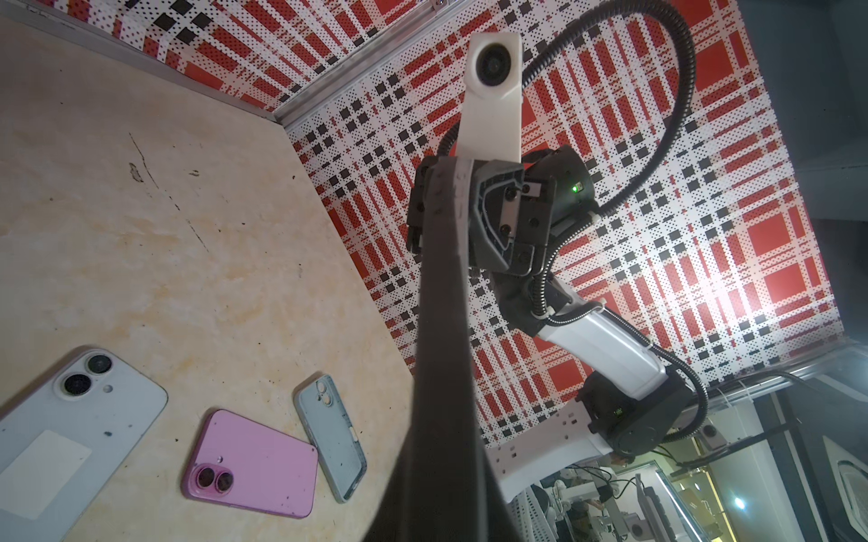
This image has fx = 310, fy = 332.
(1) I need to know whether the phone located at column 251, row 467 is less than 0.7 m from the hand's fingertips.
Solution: Yep
